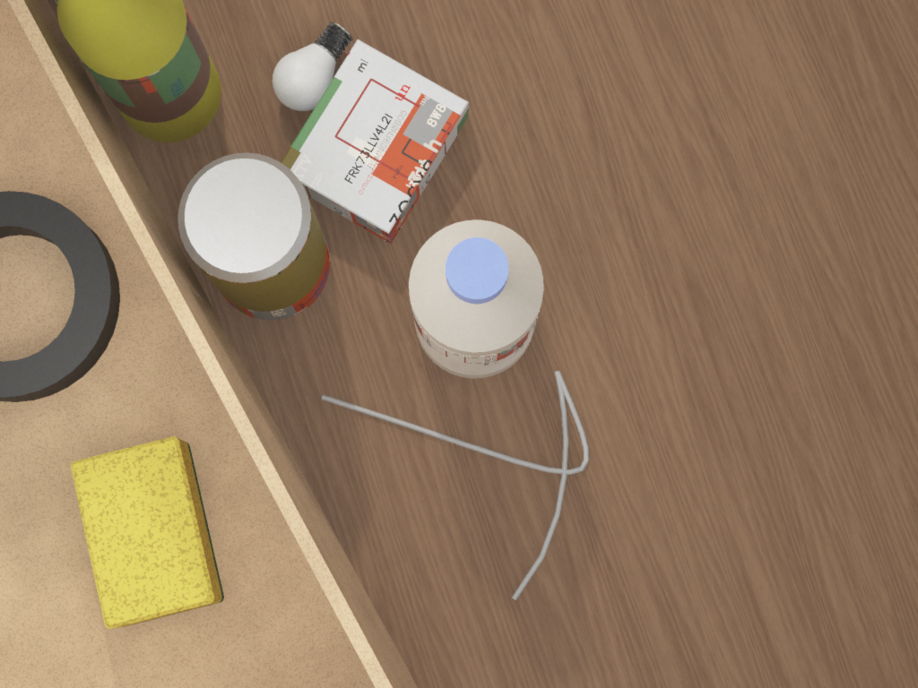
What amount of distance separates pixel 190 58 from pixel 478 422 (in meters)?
0.25

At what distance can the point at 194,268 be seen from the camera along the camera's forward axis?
897 mm

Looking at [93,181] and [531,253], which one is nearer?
[531,253]

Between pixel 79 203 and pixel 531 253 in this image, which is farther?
pixel 79 203

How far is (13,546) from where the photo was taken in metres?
0.87

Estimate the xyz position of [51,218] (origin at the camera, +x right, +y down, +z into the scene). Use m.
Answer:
(-0.226, -0.070, 0.874)

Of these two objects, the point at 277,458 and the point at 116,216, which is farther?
the point at 116,216

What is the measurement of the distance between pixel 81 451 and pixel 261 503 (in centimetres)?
10.5

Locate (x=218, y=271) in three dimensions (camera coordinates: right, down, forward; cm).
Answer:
(-11.8, -3.5, 77.4)

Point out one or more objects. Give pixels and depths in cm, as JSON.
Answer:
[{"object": "sponge", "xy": [146, 532], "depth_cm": 83.5}]

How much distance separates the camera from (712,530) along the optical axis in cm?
87.4

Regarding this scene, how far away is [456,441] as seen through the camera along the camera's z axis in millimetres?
879

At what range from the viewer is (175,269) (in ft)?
2.52

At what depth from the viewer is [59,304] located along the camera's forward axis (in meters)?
0.89

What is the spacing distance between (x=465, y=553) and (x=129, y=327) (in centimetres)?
22.8

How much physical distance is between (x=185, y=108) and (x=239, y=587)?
26.5 centimetres

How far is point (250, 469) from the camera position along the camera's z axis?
87.7cm

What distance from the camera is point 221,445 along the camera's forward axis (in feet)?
2.88
